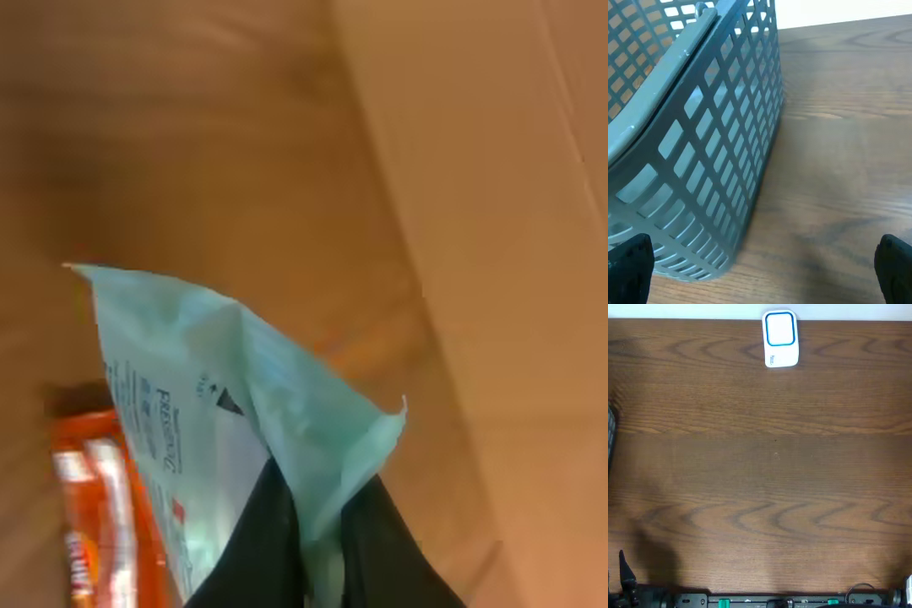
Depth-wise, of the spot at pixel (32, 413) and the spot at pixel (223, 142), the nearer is the spot at pixel (32, 413).
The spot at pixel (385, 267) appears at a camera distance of 19.2 inches.
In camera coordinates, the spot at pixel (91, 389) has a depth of 12.3 inches.
